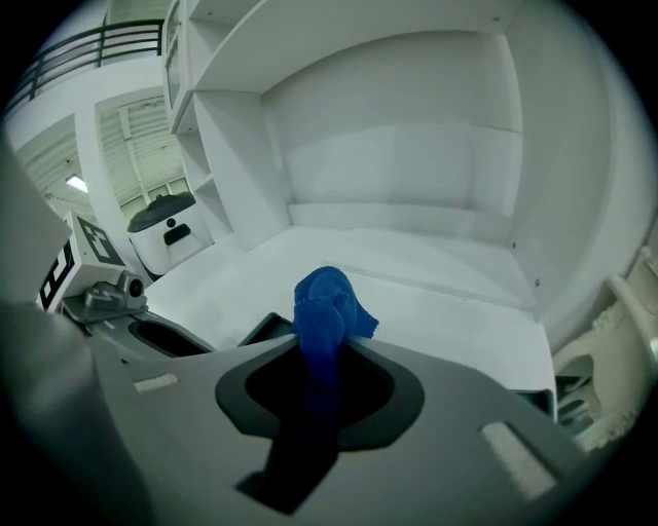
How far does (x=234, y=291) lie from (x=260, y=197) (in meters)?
0.328

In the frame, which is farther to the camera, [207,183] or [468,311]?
[207,183]

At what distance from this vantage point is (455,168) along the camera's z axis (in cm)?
26.3

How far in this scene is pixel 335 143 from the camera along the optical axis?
1.256 ft

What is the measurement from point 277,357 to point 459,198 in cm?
44.9

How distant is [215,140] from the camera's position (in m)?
0.309

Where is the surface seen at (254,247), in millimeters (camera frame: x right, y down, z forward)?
(-248, -42, 495)

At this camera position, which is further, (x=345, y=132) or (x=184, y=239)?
(x=184, y=239)

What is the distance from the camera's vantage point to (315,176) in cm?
47.7

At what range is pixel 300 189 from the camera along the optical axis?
21.23 inches

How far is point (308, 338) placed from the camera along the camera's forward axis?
80 millimetres

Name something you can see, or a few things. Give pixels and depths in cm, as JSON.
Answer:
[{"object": "cloth", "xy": [327, 303], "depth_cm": 9.2}]

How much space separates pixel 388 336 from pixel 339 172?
438 millimetres

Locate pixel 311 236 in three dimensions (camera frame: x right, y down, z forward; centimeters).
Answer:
(-5.2, -7.0, 47.0)

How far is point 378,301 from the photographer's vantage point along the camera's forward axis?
0.228m

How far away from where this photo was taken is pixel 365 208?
41.5 cm

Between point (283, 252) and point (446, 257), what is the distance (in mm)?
391

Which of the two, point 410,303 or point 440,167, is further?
point 440,167
